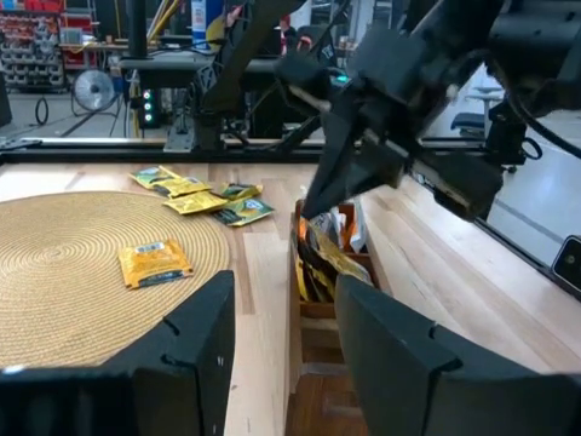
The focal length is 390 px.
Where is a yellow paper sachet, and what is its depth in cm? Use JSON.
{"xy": [153, 262], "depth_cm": 37.9}
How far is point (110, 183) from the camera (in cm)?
55.8
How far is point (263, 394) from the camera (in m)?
0.253
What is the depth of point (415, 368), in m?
0.065
